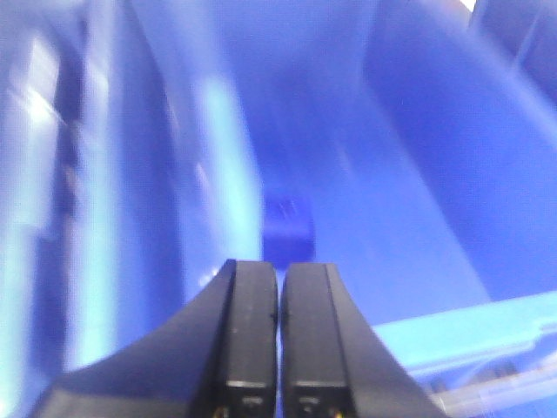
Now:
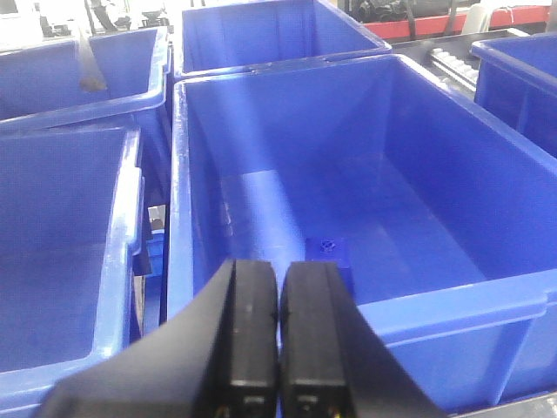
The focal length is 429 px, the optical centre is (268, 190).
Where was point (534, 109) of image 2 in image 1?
[538, 41]
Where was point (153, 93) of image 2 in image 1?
out of view
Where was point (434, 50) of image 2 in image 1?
out of view
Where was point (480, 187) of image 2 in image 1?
[467, 138]
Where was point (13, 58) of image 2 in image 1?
out of view
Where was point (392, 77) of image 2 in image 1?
out of view
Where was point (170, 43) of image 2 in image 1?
out of view
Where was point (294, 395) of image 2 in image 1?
on the gripper
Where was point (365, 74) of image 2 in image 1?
out of view
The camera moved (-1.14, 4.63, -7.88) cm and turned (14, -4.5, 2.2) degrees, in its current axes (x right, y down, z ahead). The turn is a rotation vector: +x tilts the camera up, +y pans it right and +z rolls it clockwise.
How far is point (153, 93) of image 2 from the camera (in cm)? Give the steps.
In image 1: out of view, so can't triangulate
Estimated depth ~ 52.2 cm
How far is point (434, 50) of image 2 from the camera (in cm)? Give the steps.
In image 1: out of view, so can't triangulate
Estimated depth ~ 113.5 cm
